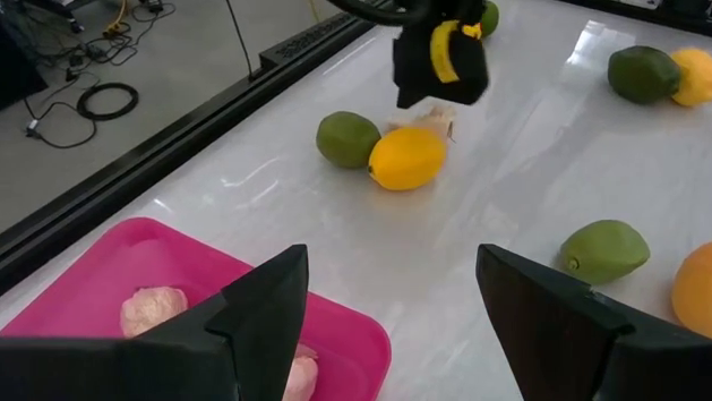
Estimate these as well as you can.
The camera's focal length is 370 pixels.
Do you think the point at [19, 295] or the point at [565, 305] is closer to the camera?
The point at [565, 305].
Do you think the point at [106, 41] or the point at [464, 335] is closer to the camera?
The point at [464, 335].
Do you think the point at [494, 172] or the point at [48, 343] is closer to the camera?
The point at [48, 343].
